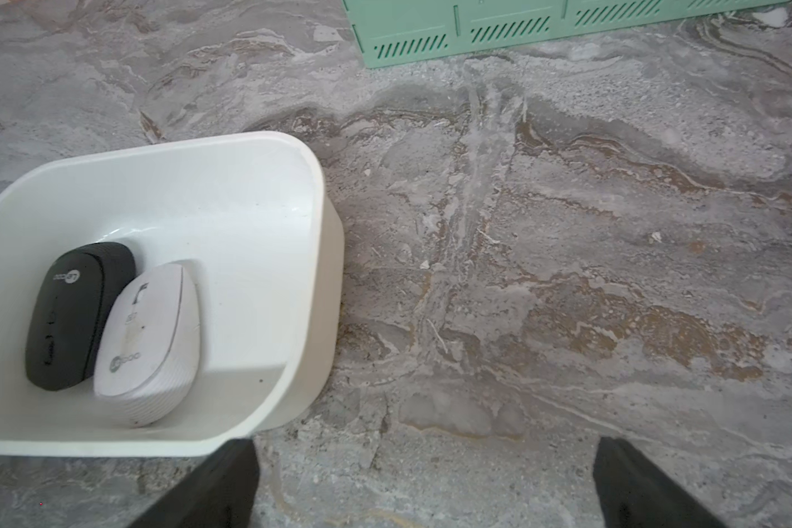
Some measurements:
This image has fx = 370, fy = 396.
Compute the distance between the fingertips and the white storage box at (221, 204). In inches, please. Digits only.
10.2
Compute the distance between the fingertips and the black mouse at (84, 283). In inches, please. Digits only.
11.2
